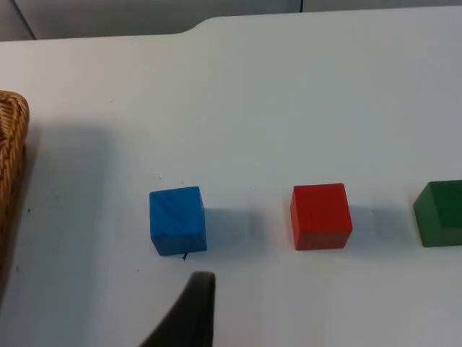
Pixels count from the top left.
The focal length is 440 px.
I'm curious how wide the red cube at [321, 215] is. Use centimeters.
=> 6 cm wide.
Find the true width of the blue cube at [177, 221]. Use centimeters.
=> I'd say 5 cm.
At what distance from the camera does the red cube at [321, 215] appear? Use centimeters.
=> Maybe 40 cm.
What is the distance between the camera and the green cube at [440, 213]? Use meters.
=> Roughly 0.39 m.
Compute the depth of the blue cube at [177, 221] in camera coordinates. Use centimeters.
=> I'd estimate 40 cm.
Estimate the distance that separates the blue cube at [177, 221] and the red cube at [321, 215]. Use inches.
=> roughly 5 in
